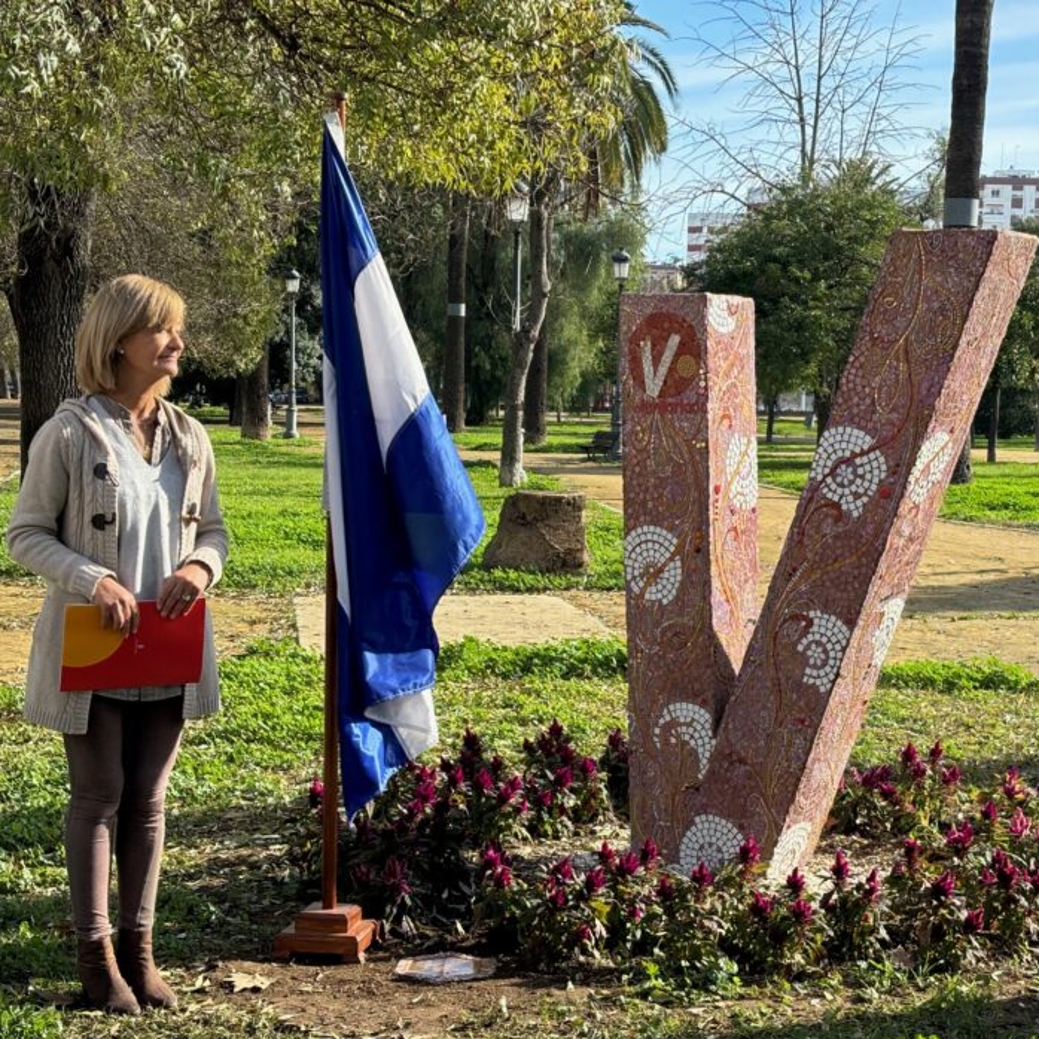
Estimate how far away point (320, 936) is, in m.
4.672
